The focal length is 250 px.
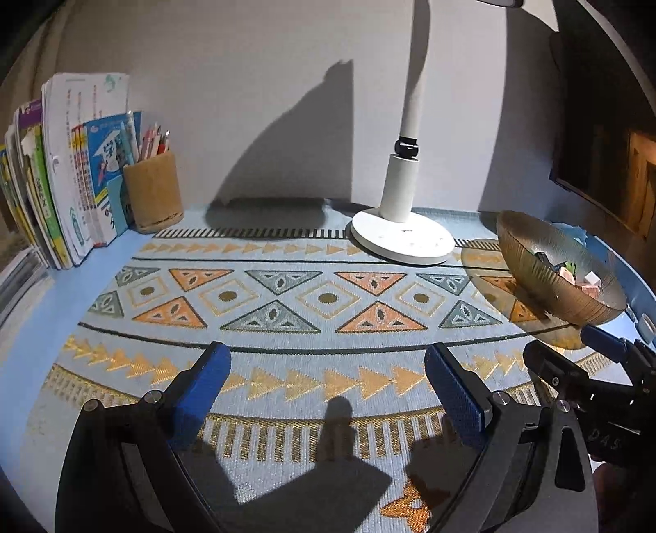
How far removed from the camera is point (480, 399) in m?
0.066

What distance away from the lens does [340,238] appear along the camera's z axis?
0.349 m

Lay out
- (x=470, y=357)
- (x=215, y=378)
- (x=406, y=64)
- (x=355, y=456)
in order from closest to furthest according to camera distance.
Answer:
(x=215, y=378) → (x=355, y=456) → (x=470, y=357) → (x=406, y=64)

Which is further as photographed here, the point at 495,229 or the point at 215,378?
the point at 495,229

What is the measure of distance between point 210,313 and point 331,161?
308 mm

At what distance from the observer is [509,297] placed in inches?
10.27

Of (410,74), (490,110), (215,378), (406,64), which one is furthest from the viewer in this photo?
(490,110)

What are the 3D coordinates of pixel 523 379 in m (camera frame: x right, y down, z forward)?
(0.183, 0.097, 0.162)

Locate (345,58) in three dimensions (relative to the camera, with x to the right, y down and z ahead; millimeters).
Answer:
(33, -336, 286)

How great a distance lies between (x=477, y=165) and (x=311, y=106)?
322 millimetres

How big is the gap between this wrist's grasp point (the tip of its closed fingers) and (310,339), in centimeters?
7.3

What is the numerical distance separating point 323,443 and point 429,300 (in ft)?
0.596

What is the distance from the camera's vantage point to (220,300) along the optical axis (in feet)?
0.753

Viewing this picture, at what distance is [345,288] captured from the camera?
260mm

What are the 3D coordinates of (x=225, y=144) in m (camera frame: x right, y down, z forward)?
(-0.167, -0.217, 0.360)

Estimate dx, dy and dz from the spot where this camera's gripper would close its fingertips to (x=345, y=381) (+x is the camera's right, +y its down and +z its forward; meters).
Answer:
(0.015, 0.043, 0.040)

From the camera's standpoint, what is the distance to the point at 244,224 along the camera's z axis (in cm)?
36.8

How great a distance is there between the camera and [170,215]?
34.6 cm

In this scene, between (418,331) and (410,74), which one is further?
(410,74)

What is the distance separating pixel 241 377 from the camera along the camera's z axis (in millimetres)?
165

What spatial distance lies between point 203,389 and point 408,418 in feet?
0.439

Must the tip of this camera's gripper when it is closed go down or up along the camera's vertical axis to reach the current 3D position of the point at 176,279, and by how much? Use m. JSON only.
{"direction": "up", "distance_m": 0.028}

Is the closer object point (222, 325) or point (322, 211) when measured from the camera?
point (222, 325)

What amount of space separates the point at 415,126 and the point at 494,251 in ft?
0.807

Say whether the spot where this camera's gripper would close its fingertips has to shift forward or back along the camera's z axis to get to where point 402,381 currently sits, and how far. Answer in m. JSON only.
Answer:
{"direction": "forward", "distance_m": 0.040}

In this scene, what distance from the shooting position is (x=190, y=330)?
0.194m

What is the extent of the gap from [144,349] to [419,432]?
223 mm
